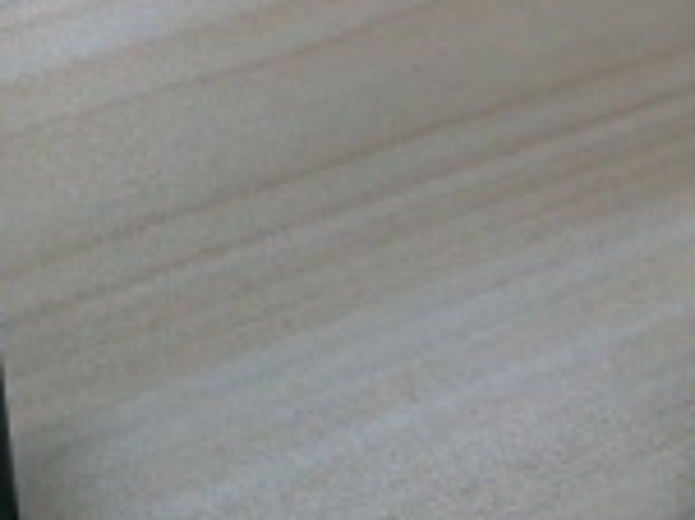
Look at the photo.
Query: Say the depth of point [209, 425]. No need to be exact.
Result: It's 4 inches away.
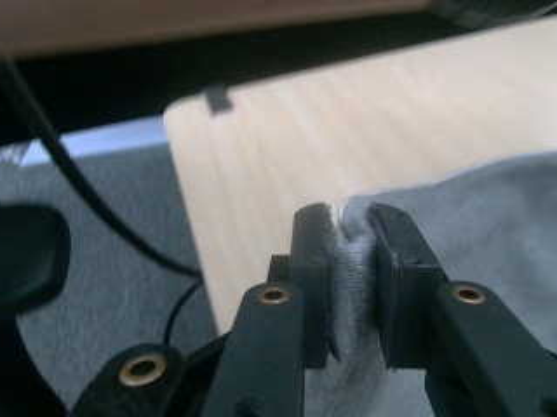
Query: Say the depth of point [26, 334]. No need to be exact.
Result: It's 37 inches away.
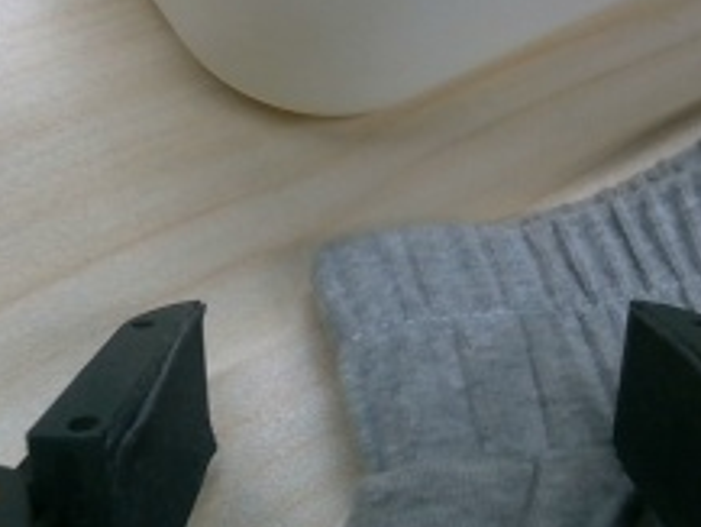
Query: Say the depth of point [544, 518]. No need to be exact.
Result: It's 4 inches away.
